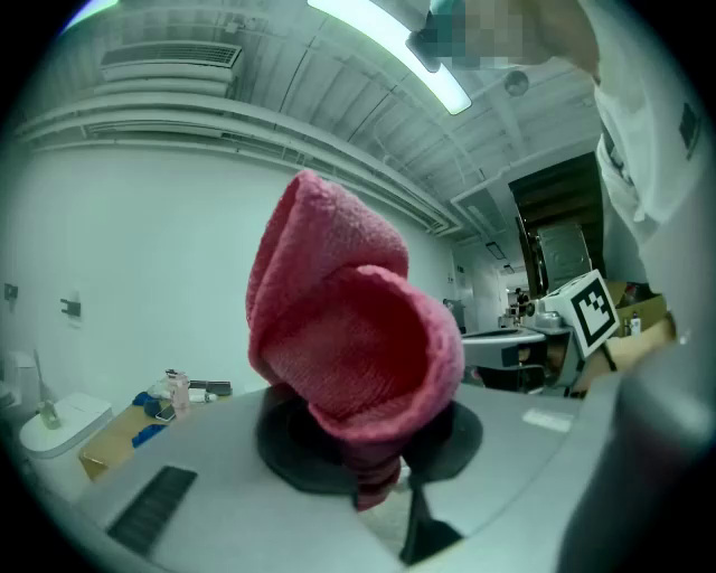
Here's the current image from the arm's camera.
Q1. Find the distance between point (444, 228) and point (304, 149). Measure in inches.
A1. roughly 89.6 inches

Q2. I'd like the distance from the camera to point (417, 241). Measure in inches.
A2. roughly 95.0 inches

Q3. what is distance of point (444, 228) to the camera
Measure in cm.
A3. roughly 248.5 centimetres

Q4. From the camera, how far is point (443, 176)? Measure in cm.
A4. roughly 181.0 centimetres

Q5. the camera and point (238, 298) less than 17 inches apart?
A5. no

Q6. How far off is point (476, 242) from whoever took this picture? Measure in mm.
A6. roughly 3044 millimetres

